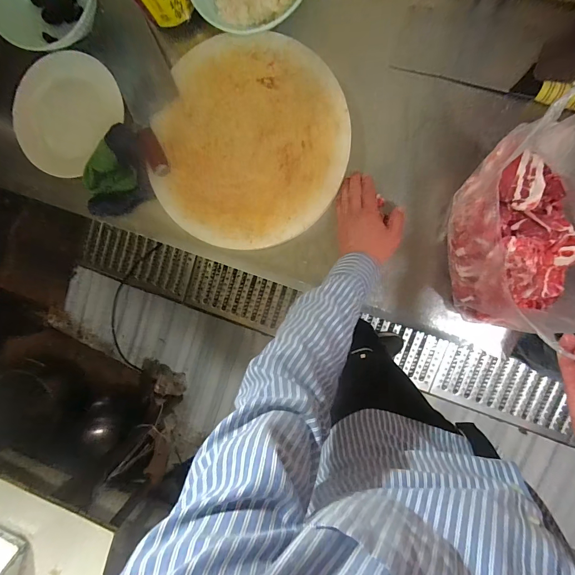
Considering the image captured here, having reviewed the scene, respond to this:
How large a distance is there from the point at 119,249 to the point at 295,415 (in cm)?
145.4

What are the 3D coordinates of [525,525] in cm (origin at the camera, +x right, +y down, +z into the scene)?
(22.1, 22.2, 30.0)

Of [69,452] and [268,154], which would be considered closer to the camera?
[268,154]

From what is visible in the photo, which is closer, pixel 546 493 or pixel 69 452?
pixel 546 493

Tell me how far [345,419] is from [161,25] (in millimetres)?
783

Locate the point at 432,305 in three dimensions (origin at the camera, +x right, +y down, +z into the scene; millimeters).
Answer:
(271, 34, 600)

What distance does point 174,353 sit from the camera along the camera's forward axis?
1.53 m

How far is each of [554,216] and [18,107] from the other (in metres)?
1.00

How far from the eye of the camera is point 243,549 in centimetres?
20.5

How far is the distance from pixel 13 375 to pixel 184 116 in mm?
1413

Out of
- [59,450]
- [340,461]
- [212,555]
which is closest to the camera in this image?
[212,555]

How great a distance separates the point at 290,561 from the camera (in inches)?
7.62

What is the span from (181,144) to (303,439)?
0.56m

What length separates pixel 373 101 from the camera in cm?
58.3

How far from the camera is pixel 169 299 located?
5.059 ft

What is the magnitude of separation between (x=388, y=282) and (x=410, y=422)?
0.802ft

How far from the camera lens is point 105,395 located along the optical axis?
154.3 centimetres

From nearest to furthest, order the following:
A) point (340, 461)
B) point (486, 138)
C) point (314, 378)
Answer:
point (314, 378) → point (340, 461) → point (486, 138)

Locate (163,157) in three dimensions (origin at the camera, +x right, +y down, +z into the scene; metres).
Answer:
(-0.236, -0.248, 0.613)

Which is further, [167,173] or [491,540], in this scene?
[167,173]

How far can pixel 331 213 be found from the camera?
610 millimetres

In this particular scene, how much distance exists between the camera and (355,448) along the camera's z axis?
493 mm

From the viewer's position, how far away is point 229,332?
1482 millimetres
